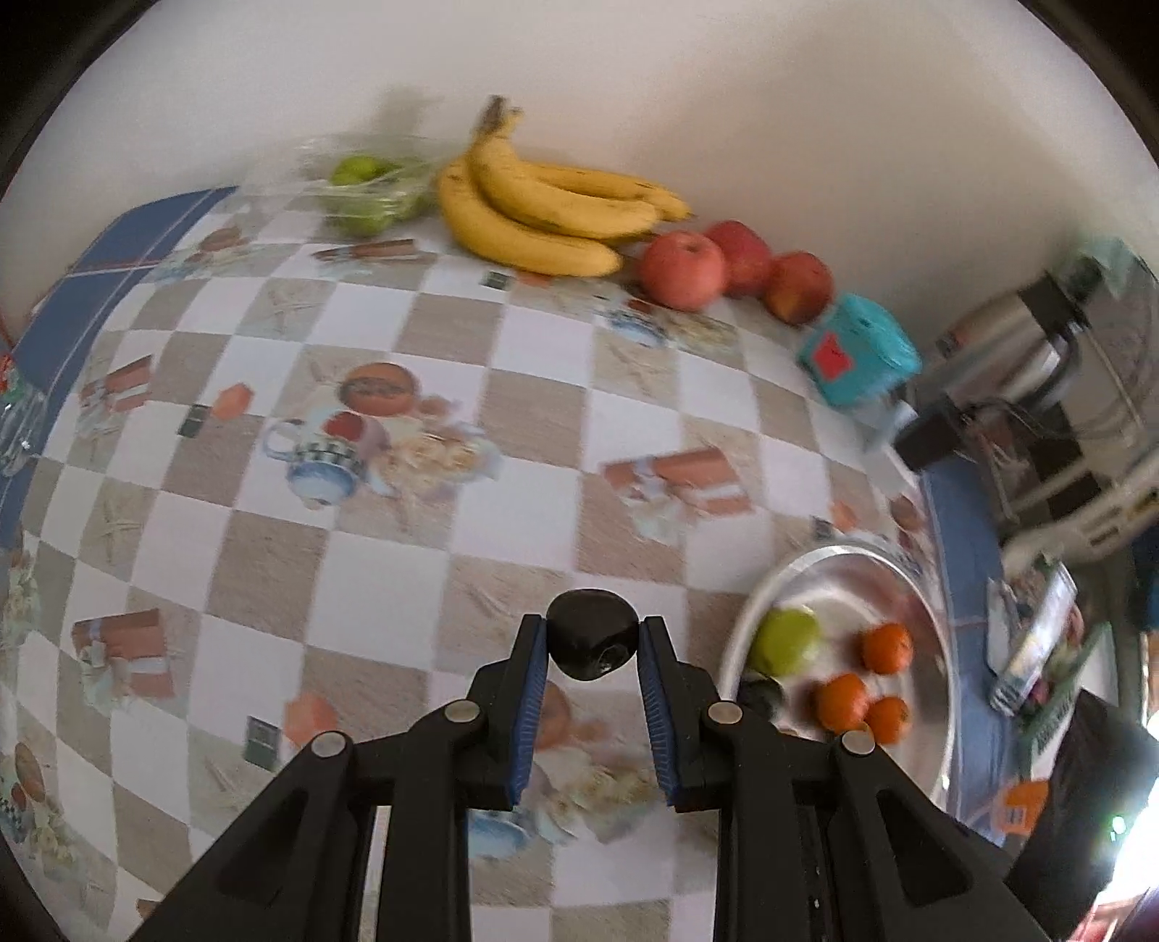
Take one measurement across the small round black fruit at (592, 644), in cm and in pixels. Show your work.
True size: about 2.6 cm
Edges: (592, 588), (592, 680)
Apparent size = 680 - 588 = 92 px
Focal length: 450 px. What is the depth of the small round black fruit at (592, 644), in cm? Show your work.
Distance from the camera = focal length * true size / apparent size = 450 * 2.6 / 92 = 12.7 cm
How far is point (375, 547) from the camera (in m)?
0.213
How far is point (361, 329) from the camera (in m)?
0.259
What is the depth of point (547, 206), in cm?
28.1
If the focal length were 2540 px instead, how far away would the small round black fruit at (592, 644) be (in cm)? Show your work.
Distance from the camera = focal length * true size / apparent size = 2540 * 2.6 / 92 = 71.8 cm
